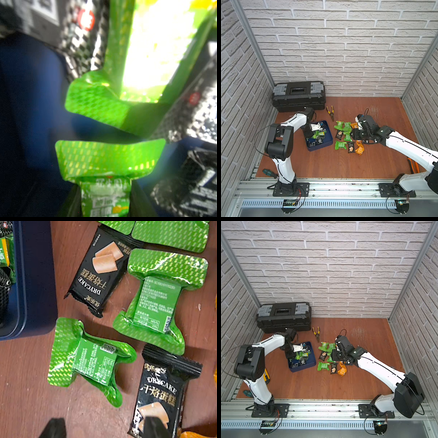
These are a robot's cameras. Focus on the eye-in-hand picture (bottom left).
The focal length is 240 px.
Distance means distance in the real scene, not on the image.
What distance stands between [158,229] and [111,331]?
4.06 inches

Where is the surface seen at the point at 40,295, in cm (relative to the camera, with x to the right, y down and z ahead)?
(-7.0, -3.4, 24.7)

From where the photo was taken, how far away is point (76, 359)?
0.798ft

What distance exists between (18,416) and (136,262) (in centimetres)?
22.1

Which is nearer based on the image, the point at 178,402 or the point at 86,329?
the point at 178,402

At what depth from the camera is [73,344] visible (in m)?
0.247

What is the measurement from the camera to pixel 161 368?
8.31 inches

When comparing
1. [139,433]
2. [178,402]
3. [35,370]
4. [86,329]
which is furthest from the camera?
[35,370]

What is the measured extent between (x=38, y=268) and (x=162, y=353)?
0.482 feet

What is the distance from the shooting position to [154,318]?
21.1 centimetres

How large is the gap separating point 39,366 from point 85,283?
0.112 meters

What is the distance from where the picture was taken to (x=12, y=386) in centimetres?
30.7

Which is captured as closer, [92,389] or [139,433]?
[139,433]

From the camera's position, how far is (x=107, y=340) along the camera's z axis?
0.769 feet

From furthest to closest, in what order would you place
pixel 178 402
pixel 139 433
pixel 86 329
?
1. pixel 86 329
2. pixel 139 433
3. pixel 178 402

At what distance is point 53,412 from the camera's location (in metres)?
0.281

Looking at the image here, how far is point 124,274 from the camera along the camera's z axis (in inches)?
9.37

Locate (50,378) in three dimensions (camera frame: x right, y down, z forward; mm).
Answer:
(-61, 46, 257)

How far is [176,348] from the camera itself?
0.700ft

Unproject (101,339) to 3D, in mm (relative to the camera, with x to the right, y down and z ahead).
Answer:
(-7, 8, 236)

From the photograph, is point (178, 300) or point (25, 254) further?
point (25, 254)

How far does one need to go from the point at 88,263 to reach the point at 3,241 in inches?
4.47

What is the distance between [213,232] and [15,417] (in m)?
0.290
